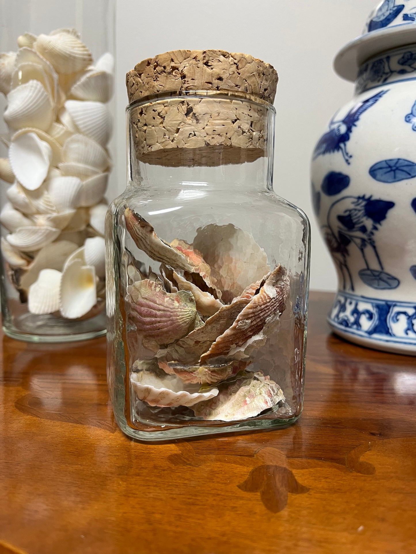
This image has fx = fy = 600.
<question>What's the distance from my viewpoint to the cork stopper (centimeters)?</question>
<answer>28 cm.</answer>
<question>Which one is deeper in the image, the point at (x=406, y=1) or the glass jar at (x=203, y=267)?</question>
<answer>The point at (x=406, y=1).</answer>
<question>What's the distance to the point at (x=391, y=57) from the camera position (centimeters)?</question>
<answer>42 cm.</answer>
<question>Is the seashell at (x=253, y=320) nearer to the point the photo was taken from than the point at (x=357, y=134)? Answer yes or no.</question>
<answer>Yes.</answer>
